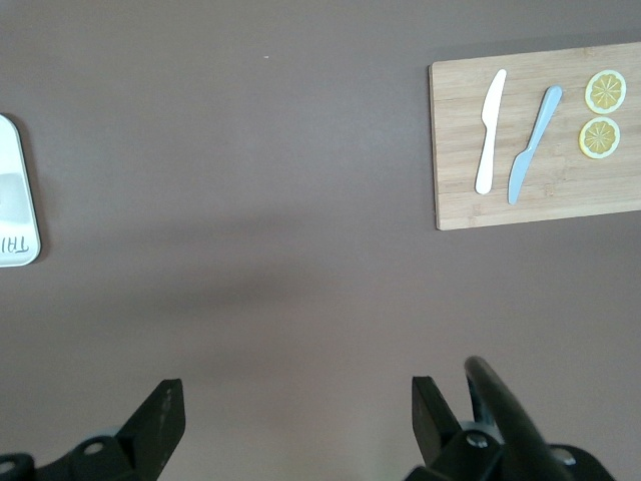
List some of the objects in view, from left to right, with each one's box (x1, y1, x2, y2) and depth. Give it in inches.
1. wooden cutting board: [430, 42, 641, 229]; 22.5 in
2. white knife: [475, 69, 507, 194]; 21.5 in
3. light blue knife: [508, 85, 563, 204]; 21.4 in
4. lemon slice: [579, 117, 620, 159]; 22.0 in
5. lemon slice: [585, 70, 626, 114]; 21.6 in

